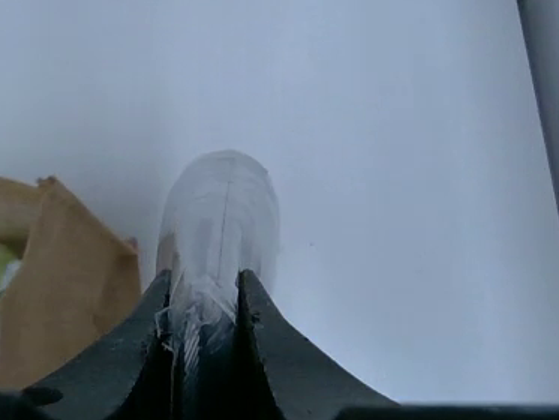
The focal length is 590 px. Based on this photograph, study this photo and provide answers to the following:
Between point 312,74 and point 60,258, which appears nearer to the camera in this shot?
point 60,258

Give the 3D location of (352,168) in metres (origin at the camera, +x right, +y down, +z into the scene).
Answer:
(0.073, -0.042, 0.606)

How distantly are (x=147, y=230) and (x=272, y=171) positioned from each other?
0.14 meters

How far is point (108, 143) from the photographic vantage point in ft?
1.95

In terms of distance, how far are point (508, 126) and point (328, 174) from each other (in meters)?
0.20

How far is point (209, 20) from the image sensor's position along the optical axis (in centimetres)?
64.1

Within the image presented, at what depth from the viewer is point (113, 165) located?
0.59m

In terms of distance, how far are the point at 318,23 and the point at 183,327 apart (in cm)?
58.9

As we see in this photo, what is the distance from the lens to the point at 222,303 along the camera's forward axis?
0.12 meters

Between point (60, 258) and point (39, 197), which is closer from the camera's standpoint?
point (39, 197)

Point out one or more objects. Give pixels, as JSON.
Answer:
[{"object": "grey cylinder", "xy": [219, 213]}]

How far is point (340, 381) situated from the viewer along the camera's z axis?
0.08 metres

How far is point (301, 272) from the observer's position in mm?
575

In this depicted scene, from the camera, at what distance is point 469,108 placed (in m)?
0.63

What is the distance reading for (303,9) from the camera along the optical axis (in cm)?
65.1

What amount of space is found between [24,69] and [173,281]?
0.57 metres

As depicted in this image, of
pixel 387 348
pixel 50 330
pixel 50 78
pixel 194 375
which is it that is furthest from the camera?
pixel 50 78

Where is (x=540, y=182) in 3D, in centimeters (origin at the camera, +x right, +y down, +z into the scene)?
(26.1, -2.8, 61.5)
